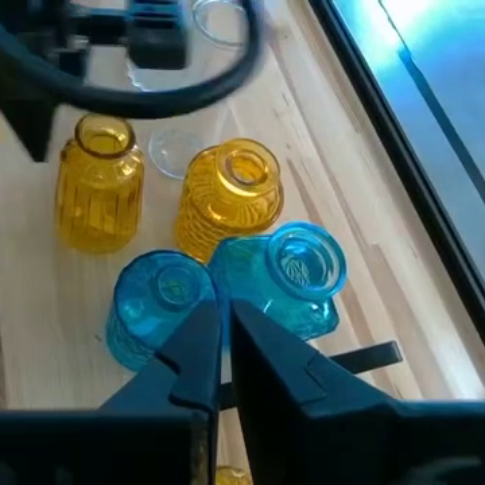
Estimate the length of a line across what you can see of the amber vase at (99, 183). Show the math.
Actual span ≈ 5.5 cm
Opposite edges: (58, 181), (142, 187)
Span in pixels = sqrt((142 - 58)^2 + (187 - 181)^2) = 84 px
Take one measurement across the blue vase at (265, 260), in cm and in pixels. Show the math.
Actual span ≈ 7.3 cm
Opposite edges: (224, 241), (335, 294)
Span in pixels = sqrt((335 - 224)^2 + (294 - 241)^2) = 123 px
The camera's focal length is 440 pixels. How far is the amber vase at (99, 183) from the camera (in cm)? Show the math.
Distance from the camera = focal length * actual span / span in pixels = 440 * 5.5 / 84 = 28.8 cm
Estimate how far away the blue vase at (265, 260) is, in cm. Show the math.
Distance from the camera = focal length * actual span / span in pixels = 440 * 7.3 / 123 = 26.1 cm
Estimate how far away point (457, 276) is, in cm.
46.9
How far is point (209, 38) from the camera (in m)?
0.552
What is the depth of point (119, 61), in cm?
43.9
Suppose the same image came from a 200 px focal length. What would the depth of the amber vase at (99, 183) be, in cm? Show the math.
Distance from the camera = focal length * actual span / span in pixels = 200 * 5.5 / 84 = 13.1 cm
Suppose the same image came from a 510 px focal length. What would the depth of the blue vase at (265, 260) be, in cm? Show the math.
Distance from the camera = focal length * actual span / span in pixels = 510 * 7.3 / 123 = 30.3 cm
